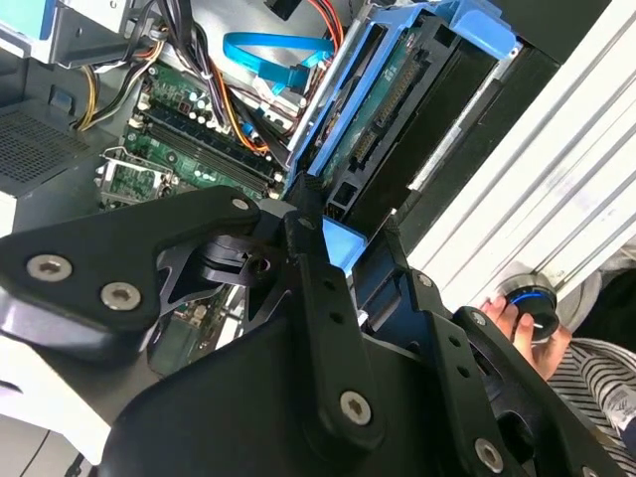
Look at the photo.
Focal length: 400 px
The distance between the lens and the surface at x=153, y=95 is thirty-eight centimetres.
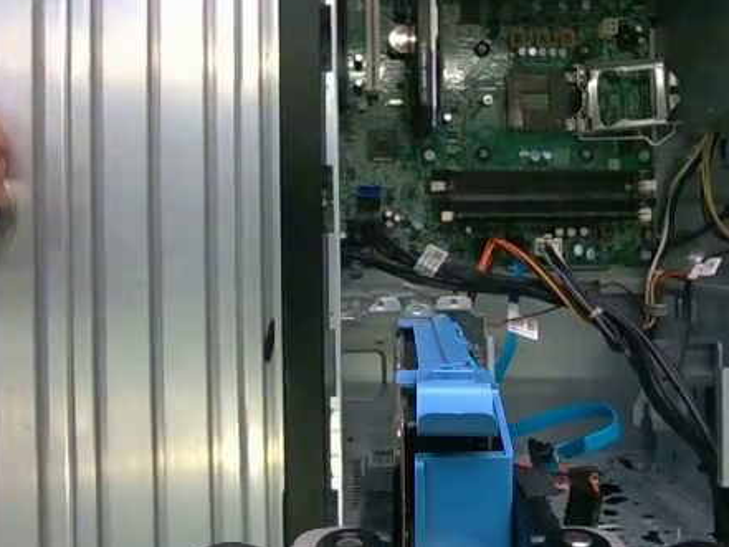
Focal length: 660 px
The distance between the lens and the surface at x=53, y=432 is forty-eight centimetres.
